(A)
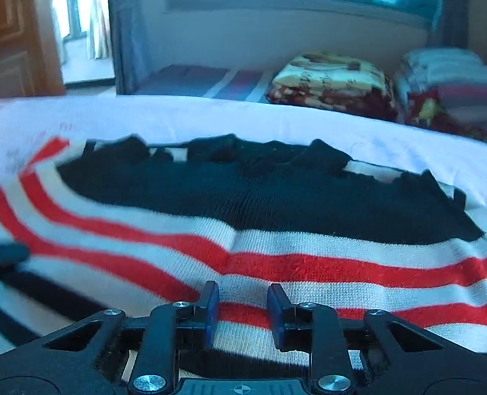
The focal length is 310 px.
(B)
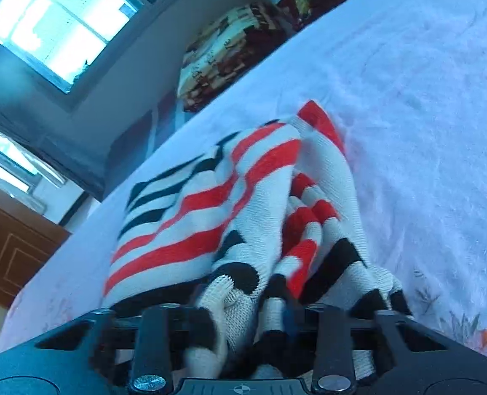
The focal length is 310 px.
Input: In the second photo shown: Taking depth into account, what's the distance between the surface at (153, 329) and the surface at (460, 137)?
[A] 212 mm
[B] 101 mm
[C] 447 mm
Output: A
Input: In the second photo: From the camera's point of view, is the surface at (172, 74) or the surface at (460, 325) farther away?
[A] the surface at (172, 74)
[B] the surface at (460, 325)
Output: A
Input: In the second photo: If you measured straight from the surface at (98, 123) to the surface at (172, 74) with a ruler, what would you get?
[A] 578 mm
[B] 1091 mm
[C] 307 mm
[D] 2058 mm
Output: A
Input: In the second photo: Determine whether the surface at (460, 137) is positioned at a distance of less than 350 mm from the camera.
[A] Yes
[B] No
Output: A
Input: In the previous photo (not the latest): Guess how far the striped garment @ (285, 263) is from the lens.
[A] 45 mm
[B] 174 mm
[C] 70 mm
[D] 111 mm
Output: B
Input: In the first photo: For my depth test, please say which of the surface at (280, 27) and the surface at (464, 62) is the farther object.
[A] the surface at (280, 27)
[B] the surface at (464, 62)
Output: A
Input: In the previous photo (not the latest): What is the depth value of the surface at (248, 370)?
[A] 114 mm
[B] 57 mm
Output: A
